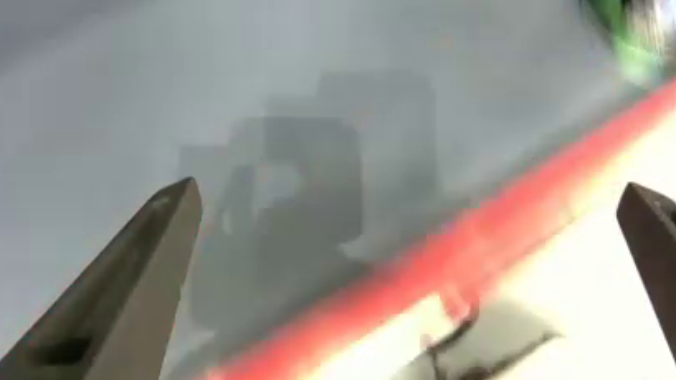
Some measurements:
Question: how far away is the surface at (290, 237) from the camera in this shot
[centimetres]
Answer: 19.3 centimetres

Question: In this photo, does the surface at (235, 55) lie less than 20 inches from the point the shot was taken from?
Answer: yep

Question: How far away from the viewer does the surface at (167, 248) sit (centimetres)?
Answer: 11.0 centimetres

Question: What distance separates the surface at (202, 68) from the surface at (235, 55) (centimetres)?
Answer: 1.4 centimetres

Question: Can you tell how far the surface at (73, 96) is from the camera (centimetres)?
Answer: 21.2 centimetres

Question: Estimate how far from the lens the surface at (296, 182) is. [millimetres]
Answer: 199 millimetres

